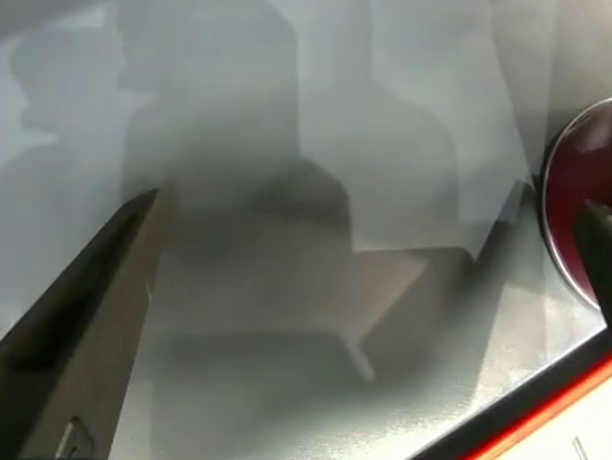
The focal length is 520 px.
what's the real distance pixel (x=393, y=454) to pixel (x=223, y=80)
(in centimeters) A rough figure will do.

11 cm.

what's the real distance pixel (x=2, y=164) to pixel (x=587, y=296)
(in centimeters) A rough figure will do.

16 cm.

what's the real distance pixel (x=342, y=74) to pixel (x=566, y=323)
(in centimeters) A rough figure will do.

9 cm.

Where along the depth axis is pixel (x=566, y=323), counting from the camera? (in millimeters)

143 mm.

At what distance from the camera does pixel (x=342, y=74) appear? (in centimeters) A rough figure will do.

14 cm.

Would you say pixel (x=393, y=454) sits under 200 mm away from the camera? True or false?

True.

